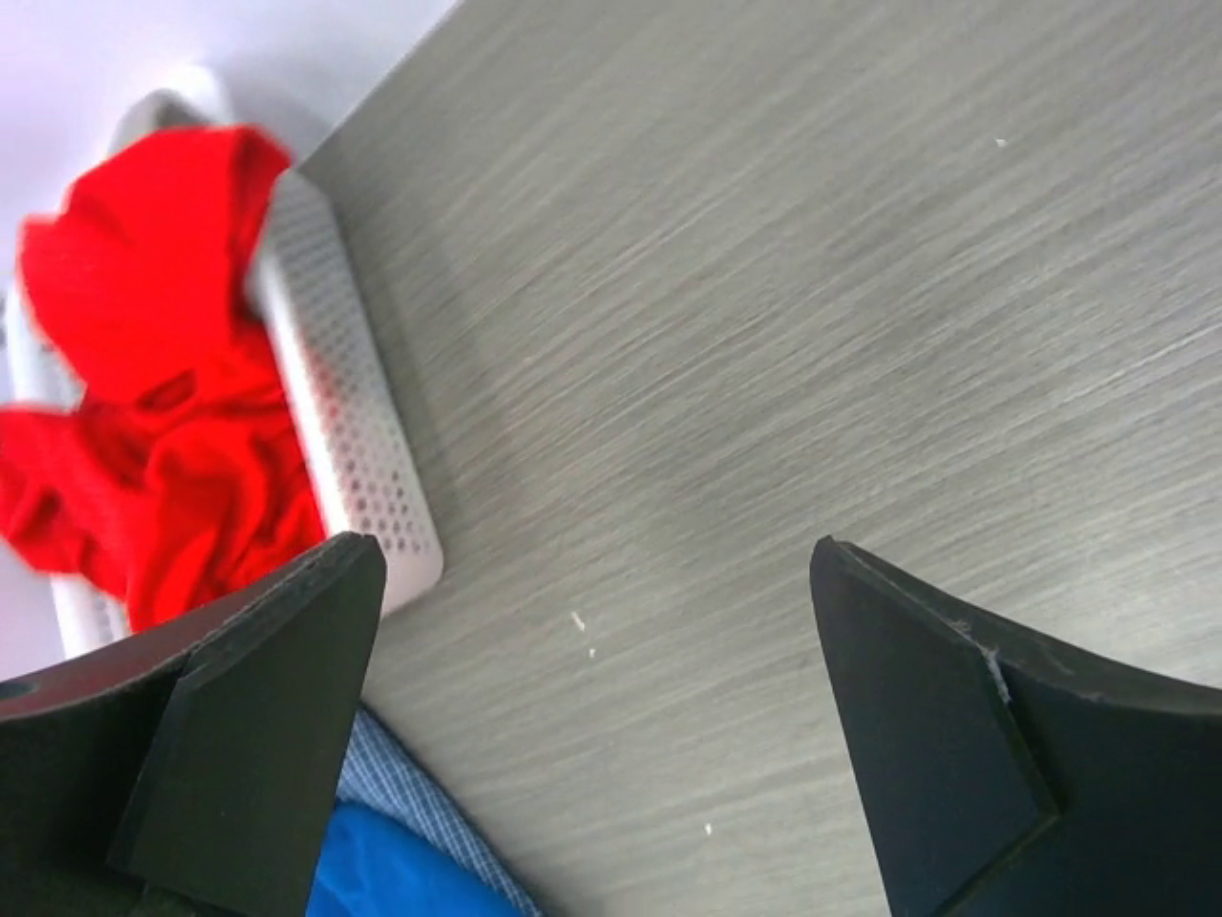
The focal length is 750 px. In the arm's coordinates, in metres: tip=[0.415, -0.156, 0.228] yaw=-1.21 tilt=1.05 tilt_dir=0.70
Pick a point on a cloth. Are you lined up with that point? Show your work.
Cloth: pixel (163, 491)
Spot straight below the gripper: (843, 536)
Offset right in the picture: about -0.285 m
Offset up in the picture: about 0.022 m
Picture right, in the arm's axes = (cos(yaw), sin(yaw)) = (cos(-1.21), sin(-1.21)) = (0.353, -0.936)
Picture up, in the arm's axes = (-sin(yaw), cos(yaw)) = (0.936, 0.353)
Move = offset right * picture right + offset up * picture up = -0.285 * (0.353, -0.936) + 0.022 * (0.936, 0.353) = (-0.080, 0.275) m
Goal = tip + move = (0.415, -0.156) + (-0.080, 0.275) = (0.335, 0.119) m
Length of the move = sqrt((-0.080)^2 + 0.275^2) = 0.286 m
Lined up (within 0.02 m)? 0.286 >= 0.02, so no
